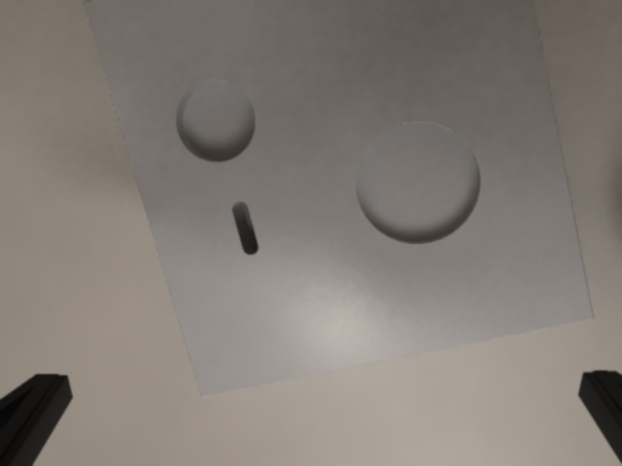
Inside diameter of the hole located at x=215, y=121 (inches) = 1
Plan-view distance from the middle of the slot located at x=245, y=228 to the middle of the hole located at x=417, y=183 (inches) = 2
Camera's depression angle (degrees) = 79
